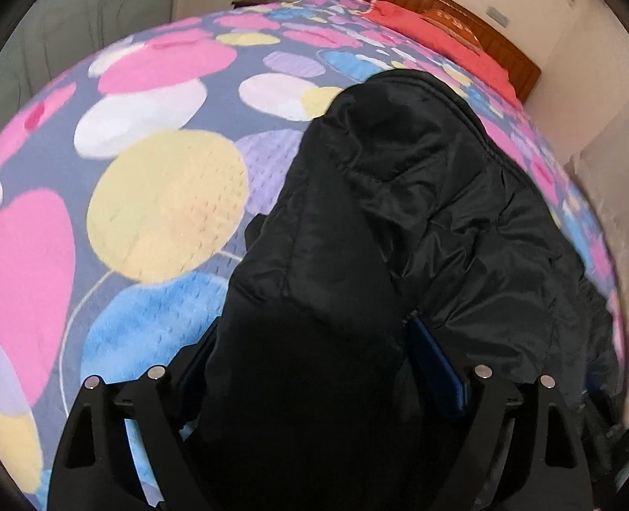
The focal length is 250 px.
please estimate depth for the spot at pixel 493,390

5.4 centimeters, roughly.

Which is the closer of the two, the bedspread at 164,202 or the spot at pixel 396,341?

It looks like the spot at pixel 396,341 is nearer.

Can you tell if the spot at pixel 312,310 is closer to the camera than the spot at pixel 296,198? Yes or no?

Yes.

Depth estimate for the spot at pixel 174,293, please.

That's 10.8 centimeters.

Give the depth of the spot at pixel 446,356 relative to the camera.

It's about 7.4 centimeters away.

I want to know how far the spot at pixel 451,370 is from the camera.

About 6.8 centimeters from the camera.

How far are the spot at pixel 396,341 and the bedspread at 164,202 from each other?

They're about 13.8 centimeters apart.

